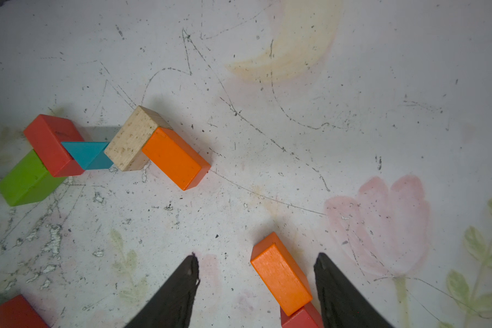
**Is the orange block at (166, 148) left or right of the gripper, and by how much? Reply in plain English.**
Looks like 8.8cm to the left.

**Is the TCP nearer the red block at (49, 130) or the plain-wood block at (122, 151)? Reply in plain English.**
closer: the plain-wood block

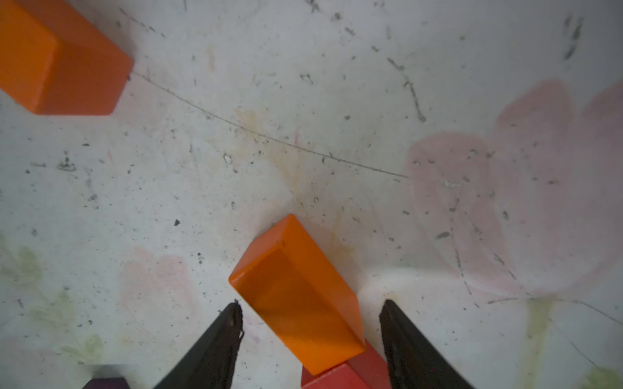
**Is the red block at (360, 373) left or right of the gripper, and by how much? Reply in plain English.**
Looks like 2.4cm to the right.

